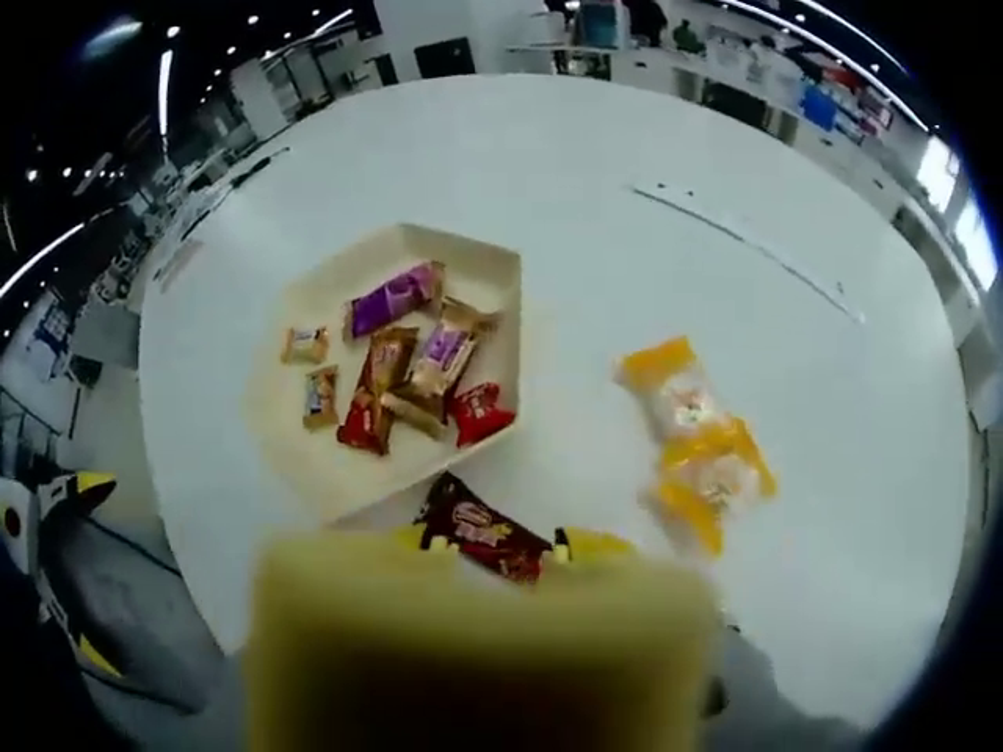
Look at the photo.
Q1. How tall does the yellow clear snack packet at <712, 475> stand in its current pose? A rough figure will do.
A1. approximately 2 cm

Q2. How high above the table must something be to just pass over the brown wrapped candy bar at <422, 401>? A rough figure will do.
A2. approximately 3 cm

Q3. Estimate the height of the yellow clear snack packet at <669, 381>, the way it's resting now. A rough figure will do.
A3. approximately 2 cm

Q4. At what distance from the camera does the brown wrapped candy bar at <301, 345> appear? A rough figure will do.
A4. approximately 21 cm

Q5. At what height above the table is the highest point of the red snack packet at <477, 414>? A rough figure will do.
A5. approximately 3 cm

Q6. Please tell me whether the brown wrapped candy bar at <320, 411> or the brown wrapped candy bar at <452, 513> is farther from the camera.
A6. the brown wrapped candy bar at <320, 411>

